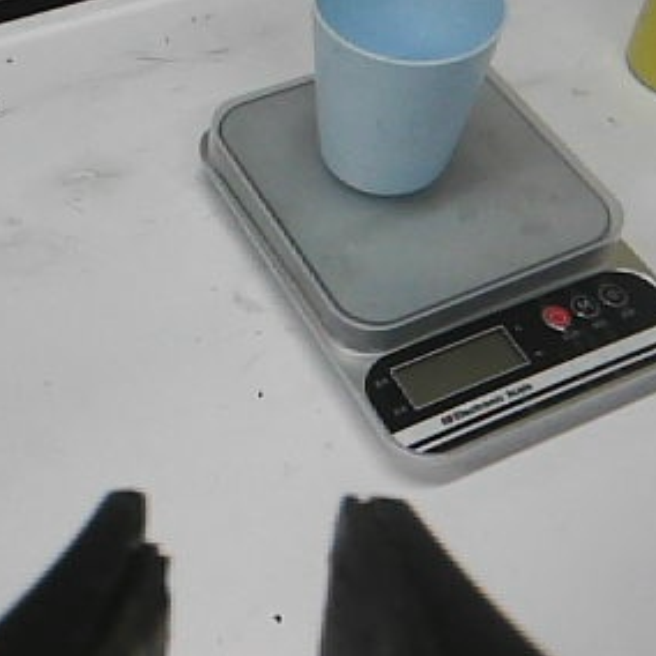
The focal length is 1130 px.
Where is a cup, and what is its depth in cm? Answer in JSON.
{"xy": [407, 12], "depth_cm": 47.4}
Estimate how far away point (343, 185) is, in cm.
48.6
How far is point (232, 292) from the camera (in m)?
0.50
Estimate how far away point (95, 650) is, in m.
0.09
